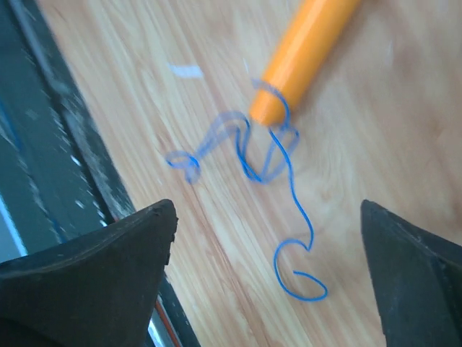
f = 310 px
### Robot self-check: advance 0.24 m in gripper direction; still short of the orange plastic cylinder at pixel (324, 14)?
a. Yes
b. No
b

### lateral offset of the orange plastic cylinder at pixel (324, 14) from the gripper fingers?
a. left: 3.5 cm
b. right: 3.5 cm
b

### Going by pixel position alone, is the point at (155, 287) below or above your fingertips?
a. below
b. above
a

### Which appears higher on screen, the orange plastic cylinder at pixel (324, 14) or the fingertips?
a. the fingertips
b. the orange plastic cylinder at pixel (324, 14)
b

